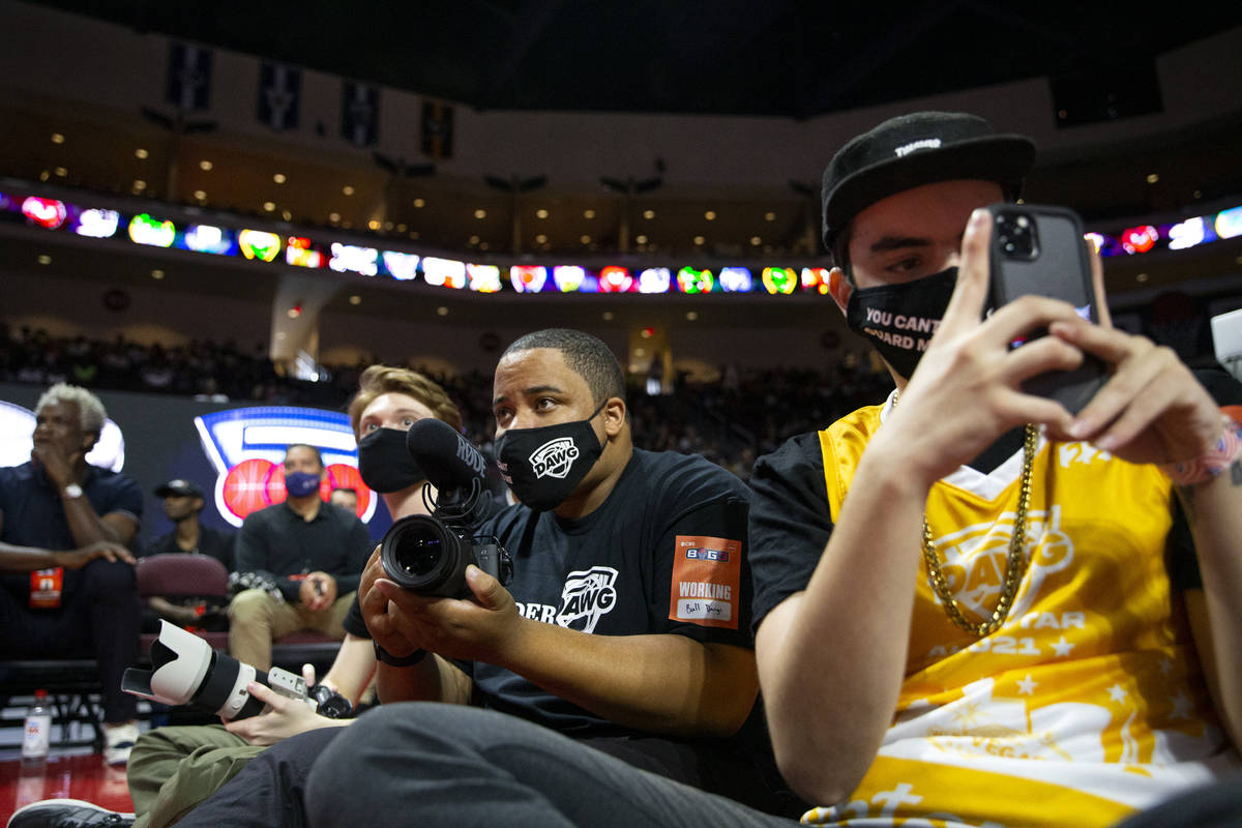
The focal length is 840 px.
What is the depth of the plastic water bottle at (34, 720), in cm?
365.8
